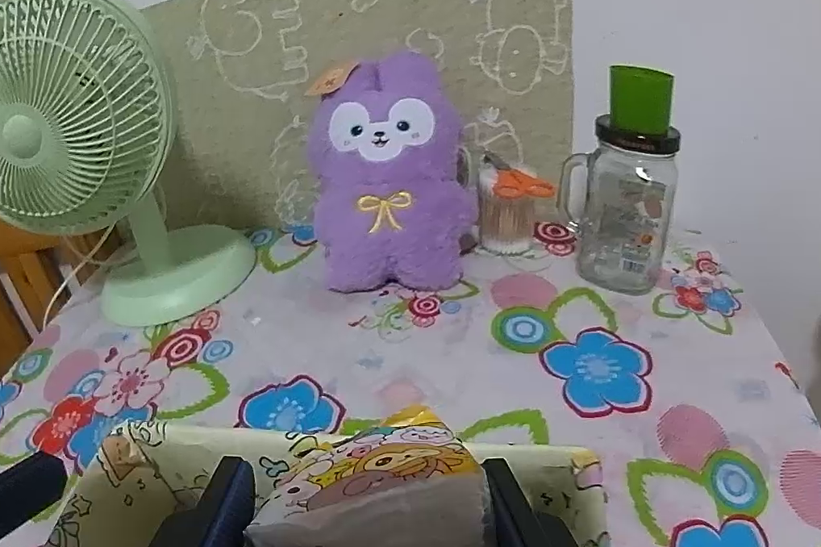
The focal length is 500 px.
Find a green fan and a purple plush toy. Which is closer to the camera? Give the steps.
Green fan: pixel (55, 91), depth ≈ 25.9 cm
Purple plush toy: pixel (391, 215), depth ≈ 38.9 cm
Compare the depths: 25.9 < 38.9
Closer to the camera: green fan
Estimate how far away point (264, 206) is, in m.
0.549
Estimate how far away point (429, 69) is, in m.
0.403
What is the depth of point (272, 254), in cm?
50.8
